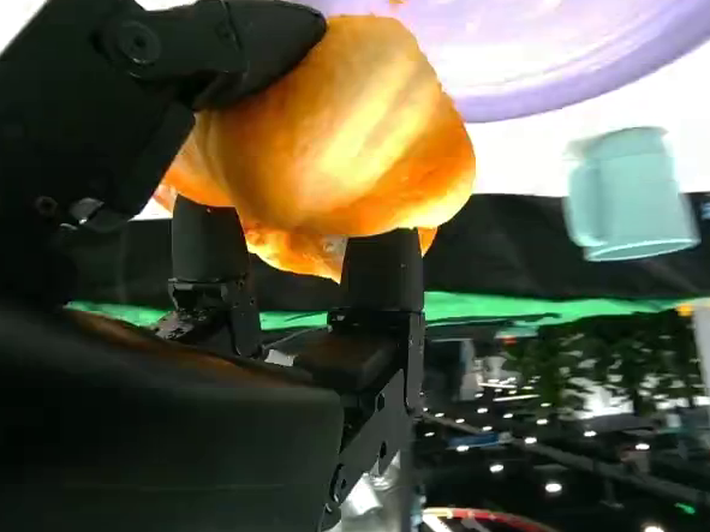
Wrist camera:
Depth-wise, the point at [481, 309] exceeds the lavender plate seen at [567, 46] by 0.692m.
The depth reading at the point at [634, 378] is 3.786m.
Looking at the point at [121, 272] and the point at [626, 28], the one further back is the point at [121, 272].
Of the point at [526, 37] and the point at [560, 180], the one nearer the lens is the point at [526, 37].
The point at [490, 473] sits 4.609m from the camera.
